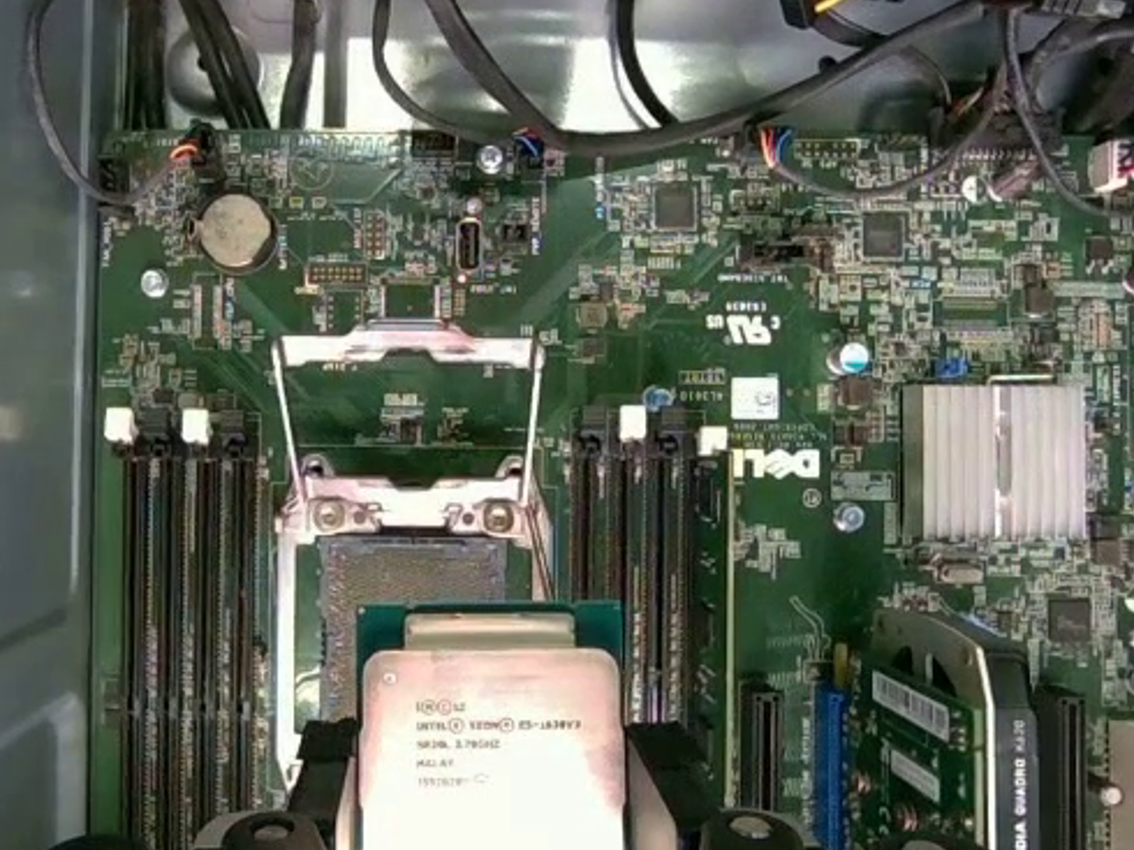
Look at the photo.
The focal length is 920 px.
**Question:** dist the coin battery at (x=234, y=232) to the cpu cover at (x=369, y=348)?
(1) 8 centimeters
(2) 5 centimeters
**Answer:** 2

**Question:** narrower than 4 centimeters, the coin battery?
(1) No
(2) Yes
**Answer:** 2

